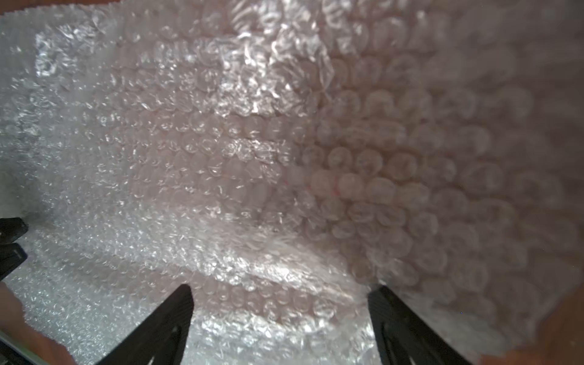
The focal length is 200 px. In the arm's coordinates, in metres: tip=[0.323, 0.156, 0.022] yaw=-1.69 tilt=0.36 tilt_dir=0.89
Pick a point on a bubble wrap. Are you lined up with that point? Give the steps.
Bubble wrap: pixel (283, 154)
Going straight down, the gripper lands at: (291, 278)
Error right in the image ≈ -0.004 m
Error up in the image ≈ 0.060 m
Image right, in the arm's axes = (cos(yaw), sin(yaw)) = (cos(-1.69), sin(-1.69)) = (-0.119, -0.993)
Image up, in the arm's axes = (-sin(yaw), cos(yaw)) = (0.993, -0.119)
Move = error right × image right + error up × image up = -0.004 × (-0.119, -0.993) + 0.060 × (0.993, -0.119) = (0.060, -0.003) m
Goal = tip + move = (0.323, 0.156) + (0.060, -0.003) = (0.383, 0.153) m
Distance to move = √(0.060² + (-0.003)²) = 0.060 m
Lined up (within 0.02 m)? 0.060 ≥ 0.02, so no
